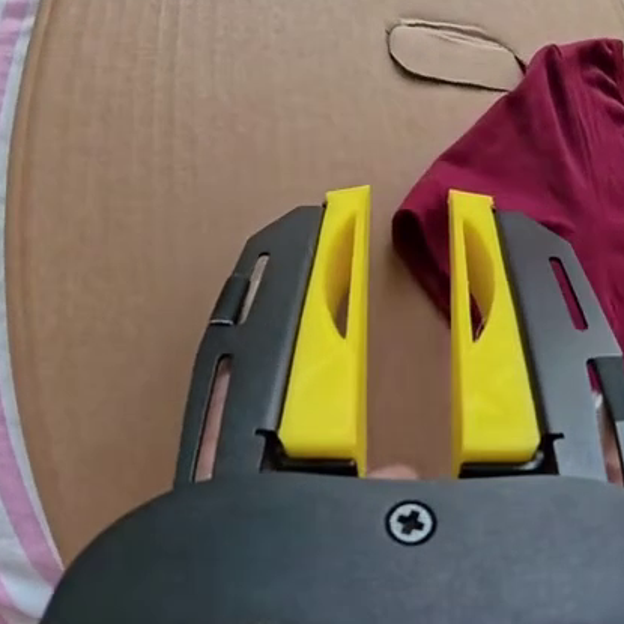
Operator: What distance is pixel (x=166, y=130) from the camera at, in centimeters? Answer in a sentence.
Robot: I'd say 21.2 cm.
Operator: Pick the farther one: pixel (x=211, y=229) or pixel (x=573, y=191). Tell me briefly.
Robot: Pixel (x=573, y=191), I'd say.
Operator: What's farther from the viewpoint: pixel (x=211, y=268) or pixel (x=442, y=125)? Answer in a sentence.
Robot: Pixel (x=442, y=125), it's more distant.
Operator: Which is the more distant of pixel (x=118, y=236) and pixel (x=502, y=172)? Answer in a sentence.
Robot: My answer is pixel (x=502, y=172).
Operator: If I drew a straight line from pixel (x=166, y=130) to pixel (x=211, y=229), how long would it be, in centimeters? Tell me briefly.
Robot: Estimated: 6.0 cm.
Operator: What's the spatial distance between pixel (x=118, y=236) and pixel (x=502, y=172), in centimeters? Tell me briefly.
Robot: 24.8 cm
